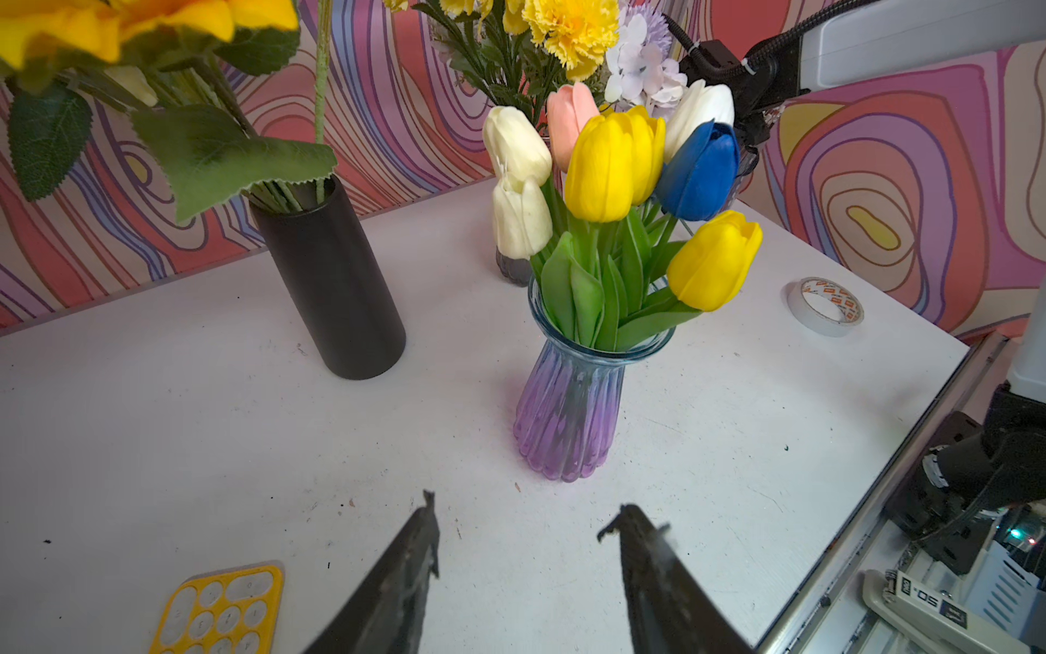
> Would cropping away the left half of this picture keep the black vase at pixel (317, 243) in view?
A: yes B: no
B
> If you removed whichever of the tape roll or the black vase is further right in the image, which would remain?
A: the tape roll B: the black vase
B
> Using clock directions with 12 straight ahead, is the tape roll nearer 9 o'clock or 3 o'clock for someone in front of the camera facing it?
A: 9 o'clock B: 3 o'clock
A
